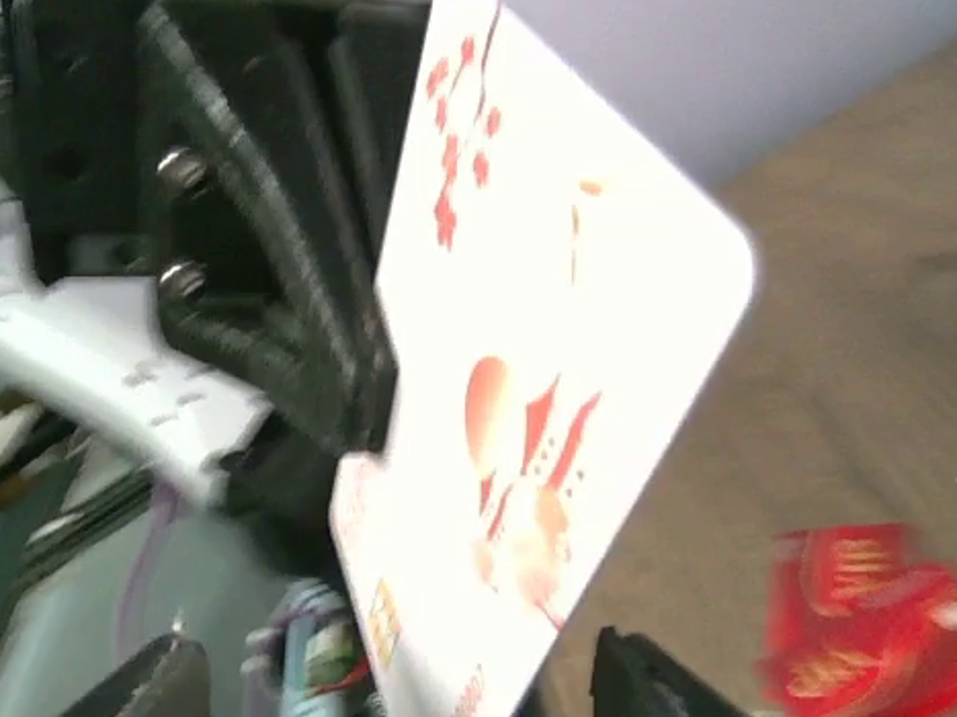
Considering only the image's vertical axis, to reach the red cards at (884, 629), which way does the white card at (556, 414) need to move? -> Down
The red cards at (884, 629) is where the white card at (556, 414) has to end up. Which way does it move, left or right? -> Right
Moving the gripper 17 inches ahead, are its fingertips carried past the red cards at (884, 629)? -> Yes
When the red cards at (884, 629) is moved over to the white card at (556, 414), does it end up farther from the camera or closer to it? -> Closer
